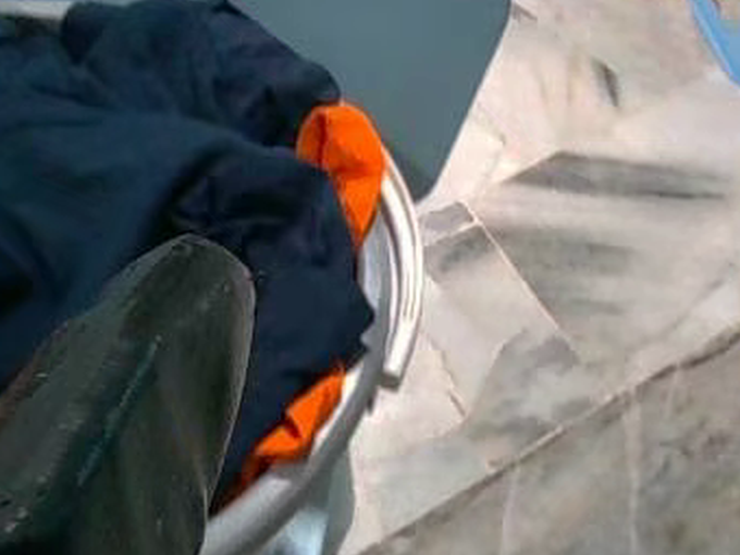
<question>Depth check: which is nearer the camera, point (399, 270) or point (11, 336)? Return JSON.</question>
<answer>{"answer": "point (11, 336)"}</answer>
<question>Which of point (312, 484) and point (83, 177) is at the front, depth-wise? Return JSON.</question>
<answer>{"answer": "point (312, 484)"}</answer>
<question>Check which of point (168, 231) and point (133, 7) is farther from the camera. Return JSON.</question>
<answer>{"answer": "point (133, 7)"}</answer>
